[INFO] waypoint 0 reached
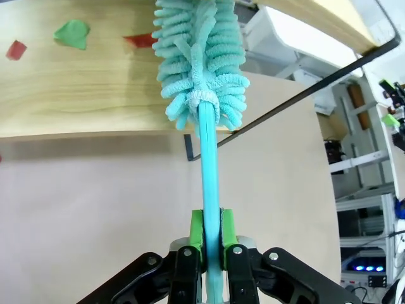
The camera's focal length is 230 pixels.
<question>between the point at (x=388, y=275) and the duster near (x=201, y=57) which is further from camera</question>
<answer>The point at (x=388, y=275)</answer>
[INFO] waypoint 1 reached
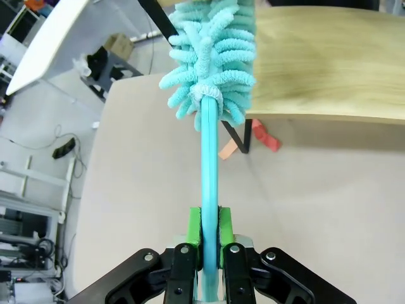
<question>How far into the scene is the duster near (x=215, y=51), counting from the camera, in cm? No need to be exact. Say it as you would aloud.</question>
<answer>Thirteen centimetres</answer>
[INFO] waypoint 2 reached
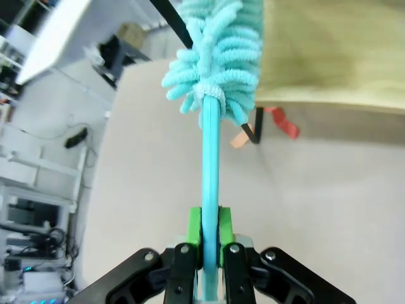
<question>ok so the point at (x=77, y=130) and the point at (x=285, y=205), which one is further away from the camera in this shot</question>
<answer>The point at (x=77, y=130)</answer>
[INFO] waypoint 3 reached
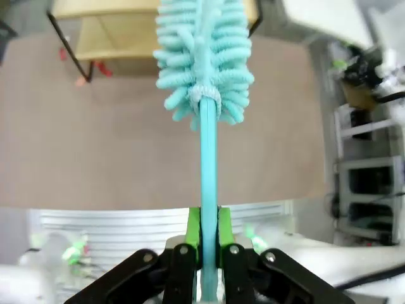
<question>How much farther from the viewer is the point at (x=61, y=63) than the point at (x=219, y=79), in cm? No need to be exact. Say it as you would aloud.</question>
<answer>Forty-seven centimetres</answer>
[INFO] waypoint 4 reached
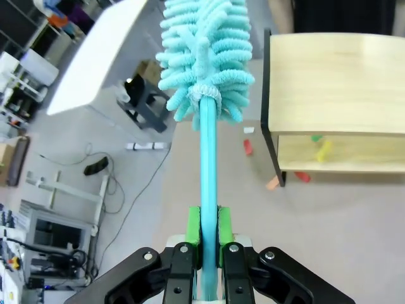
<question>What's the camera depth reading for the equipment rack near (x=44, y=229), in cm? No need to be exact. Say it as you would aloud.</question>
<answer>One hundred sixty-six centimetres</answer>
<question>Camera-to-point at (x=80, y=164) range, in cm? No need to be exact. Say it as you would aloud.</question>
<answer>Two hundred thirty-six centimetres</answer>
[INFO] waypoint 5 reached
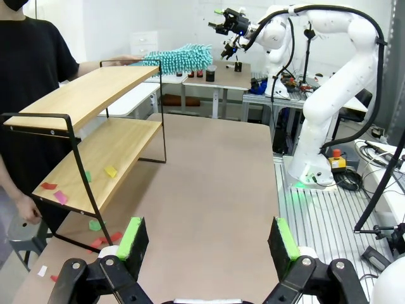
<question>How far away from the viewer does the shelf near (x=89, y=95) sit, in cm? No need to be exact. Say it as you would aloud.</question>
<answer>Forty-one centimetres</answer>
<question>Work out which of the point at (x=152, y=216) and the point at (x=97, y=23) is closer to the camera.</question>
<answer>The point at (x=152, y=216)</answer>
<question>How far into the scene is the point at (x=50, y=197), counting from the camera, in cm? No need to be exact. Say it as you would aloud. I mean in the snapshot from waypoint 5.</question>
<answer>Forty-two centimetres</answer>
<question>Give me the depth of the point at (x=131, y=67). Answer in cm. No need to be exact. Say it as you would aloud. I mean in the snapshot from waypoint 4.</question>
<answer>Two hundred fifty-nine centimetres</answer>
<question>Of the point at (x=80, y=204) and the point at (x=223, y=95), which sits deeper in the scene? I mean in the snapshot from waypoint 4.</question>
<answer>The point at (x=80, y=204)</answer>
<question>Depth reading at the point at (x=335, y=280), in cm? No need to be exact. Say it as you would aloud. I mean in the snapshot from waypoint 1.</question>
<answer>Thirty centimetres</answer>
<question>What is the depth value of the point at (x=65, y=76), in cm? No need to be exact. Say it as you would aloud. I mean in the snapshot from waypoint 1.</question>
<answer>Two hundred thirty-nine centimetres</answer>
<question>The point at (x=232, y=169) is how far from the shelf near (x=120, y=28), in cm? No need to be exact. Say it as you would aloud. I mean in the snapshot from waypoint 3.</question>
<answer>Fifty-two centimetres</answer>
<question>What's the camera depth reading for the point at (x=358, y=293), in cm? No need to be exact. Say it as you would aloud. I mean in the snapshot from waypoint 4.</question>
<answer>Forty-two centimetres</answer>
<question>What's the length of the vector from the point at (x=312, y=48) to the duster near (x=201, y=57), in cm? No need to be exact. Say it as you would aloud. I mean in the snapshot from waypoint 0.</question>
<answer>Seventy-eight centimetres</answer>
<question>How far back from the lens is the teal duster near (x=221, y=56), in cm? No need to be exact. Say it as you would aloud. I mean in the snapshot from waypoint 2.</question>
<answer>Thirteen centimetres</answer>
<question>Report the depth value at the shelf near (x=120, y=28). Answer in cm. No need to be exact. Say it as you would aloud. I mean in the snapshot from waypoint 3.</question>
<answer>Fifty centimetres</answer>
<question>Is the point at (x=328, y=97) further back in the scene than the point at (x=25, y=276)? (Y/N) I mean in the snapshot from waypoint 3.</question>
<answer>Y</answer>
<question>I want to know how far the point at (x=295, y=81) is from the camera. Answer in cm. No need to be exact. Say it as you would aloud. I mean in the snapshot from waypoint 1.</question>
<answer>Twenty-five centimetres</answer>
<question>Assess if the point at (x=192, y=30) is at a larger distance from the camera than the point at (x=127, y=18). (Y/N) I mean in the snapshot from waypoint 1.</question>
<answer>N</answer>
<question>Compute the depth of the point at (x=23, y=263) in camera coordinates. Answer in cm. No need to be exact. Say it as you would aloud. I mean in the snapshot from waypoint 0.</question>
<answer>Twenty-four centimetres</answer>
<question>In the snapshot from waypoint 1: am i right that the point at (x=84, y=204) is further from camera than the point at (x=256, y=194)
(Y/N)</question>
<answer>Y</answer>
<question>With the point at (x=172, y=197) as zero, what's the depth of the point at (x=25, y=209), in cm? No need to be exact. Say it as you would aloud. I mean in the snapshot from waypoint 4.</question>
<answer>Sixty-one centimetres</answer>
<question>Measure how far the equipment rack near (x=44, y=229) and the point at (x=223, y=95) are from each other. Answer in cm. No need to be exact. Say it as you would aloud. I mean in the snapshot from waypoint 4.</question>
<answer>Two hundred twenty-four centimetres</answer>
